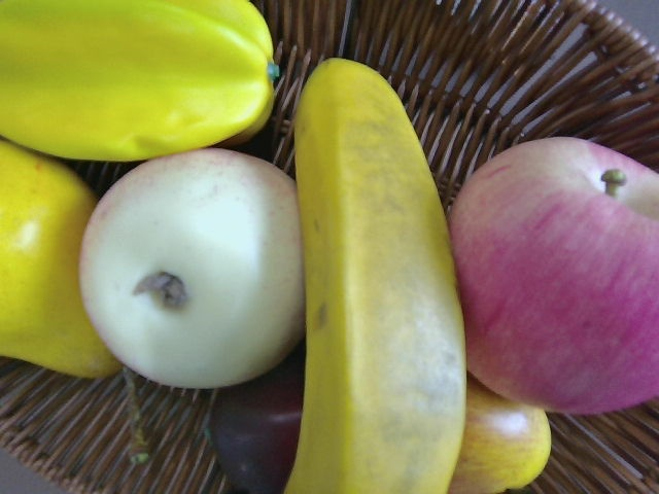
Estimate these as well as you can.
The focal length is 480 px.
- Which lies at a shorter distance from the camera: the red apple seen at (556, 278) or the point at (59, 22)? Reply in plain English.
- Between the red apple seen at (556, 278) and the point at (59, 22), the one that comes first in depth is the red apple seen at (556, 278).
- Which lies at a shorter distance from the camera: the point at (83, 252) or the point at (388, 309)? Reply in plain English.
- Between the point at (83, 252) and the point at (388, 309), the one that comes first in depth is the point at (388, 309).
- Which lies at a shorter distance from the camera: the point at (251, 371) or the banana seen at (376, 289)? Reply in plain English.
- Between the point at (251, 371) and the banana seen at (376, 289), the one that comes first in depth is the banana seen at (376, 289).
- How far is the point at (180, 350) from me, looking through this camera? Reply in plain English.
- The point at (180, 350) sits 13.7 cm from the camera.
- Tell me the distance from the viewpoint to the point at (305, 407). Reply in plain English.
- The distance from the camera to the point at (305, 407) is 12.7 cm.
